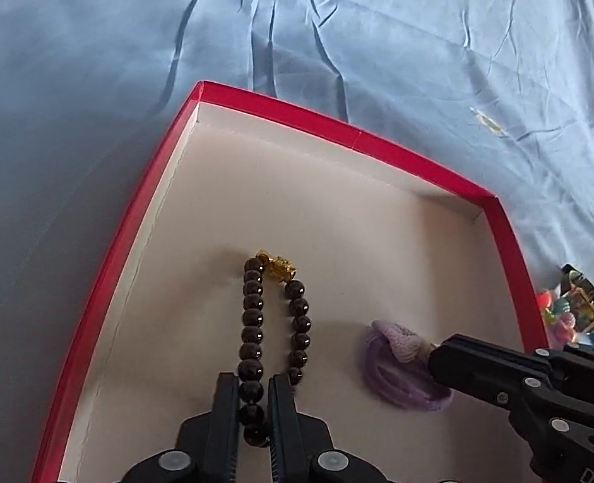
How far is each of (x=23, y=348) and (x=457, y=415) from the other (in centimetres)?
18.7

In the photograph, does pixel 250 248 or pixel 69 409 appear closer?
pixel 69 409

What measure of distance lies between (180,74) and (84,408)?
0.26m

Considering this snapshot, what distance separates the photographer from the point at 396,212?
0.760 ft

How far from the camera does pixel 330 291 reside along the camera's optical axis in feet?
0.58

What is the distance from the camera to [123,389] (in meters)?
0.12

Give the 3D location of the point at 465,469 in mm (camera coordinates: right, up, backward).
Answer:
(80, -99, -142)

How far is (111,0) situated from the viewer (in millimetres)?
283

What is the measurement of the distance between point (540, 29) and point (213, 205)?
0.56 m

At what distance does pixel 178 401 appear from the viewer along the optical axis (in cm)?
12.1

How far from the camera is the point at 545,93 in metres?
0.45

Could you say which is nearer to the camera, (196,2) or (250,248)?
(250,248)

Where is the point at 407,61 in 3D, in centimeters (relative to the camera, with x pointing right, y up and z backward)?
(12.5, 20.0, -38.7)

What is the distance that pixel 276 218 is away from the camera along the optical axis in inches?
7.55

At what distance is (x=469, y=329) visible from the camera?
195mm

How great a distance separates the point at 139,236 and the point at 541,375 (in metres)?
0.17

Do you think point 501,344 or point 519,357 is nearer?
point 519,357

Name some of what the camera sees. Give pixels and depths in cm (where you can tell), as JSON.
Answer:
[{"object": "blue sheet", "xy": [19, 124], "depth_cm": 18.9}, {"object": "purple hair tie", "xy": [392, 371]}, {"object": "dark bead bracelet", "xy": [251, 314]}, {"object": "shallow red box", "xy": [108, 301], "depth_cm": 11.8}]
